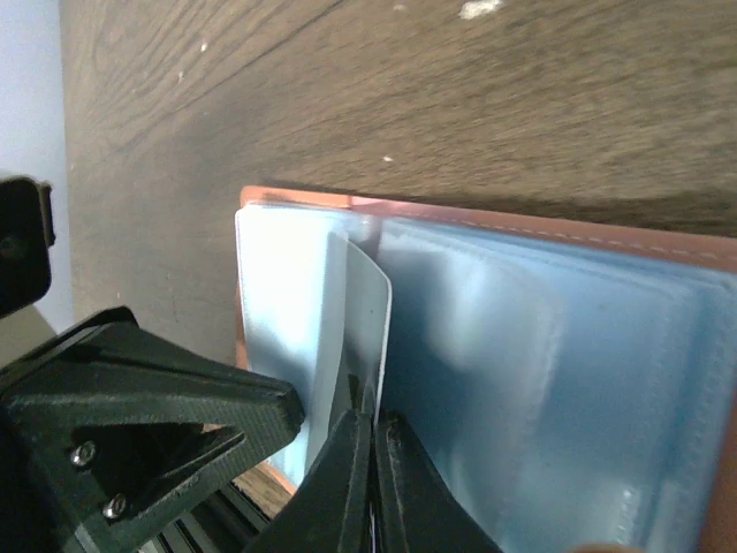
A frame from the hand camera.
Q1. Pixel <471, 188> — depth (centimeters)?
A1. 10 cm

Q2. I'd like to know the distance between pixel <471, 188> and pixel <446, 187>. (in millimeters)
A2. 7 mm

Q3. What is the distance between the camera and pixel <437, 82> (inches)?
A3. 4 in

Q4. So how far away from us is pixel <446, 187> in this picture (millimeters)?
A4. 101 mm

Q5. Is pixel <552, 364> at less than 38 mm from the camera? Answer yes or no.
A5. No

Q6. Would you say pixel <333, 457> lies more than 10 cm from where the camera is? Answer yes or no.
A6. No

